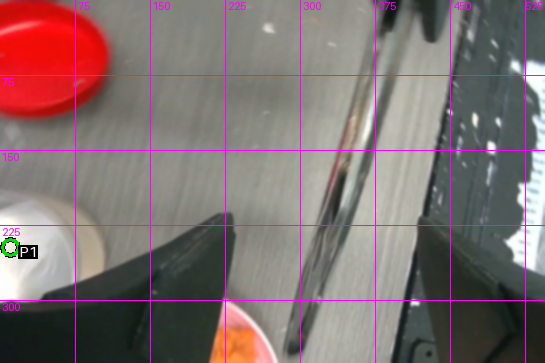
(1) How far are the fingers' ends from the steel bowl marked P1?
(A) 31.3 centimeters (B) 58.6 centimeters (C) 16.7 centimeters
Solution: (A) 31.3 centimeters
